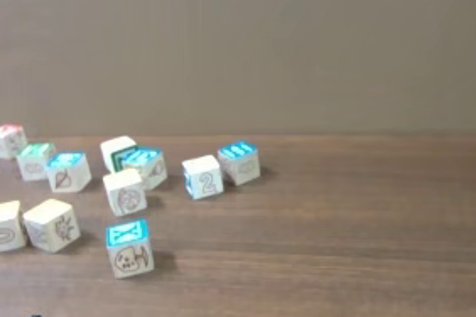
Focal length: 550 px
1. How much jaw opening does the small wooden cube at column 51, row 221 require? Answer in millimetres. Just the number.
41
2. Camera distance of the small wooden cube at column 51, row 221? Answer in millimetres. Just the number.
447
